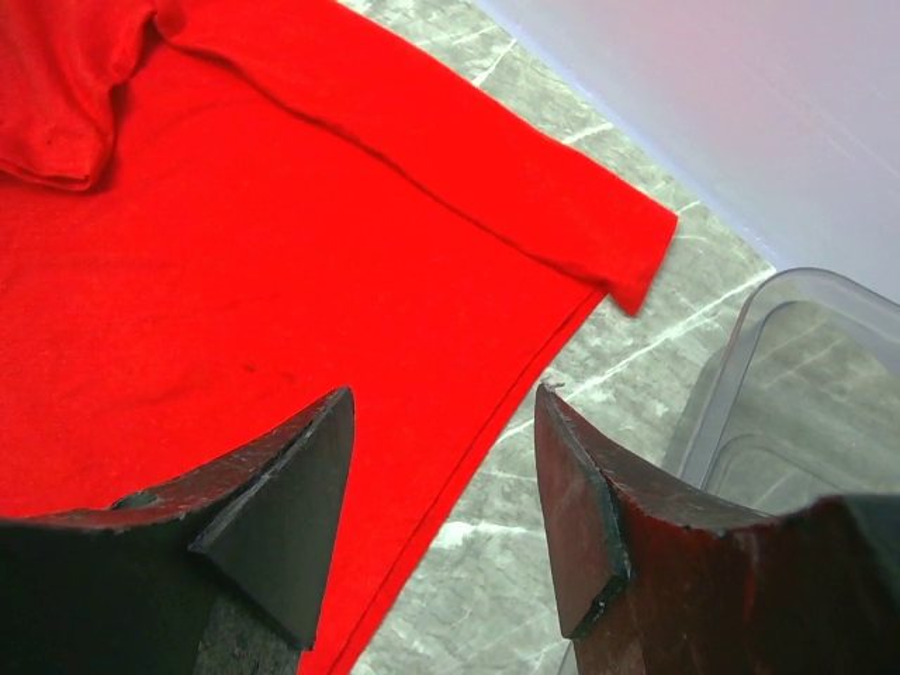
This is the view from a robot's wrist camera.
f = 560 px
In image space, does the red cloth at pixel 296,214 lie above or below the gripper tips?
Above
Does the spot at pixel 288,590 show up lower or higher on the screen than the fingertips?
Lower
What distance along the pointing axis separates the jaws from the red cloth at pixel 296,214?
Approx. 20 centimeters
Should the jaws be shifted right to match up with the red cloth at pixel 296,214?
No
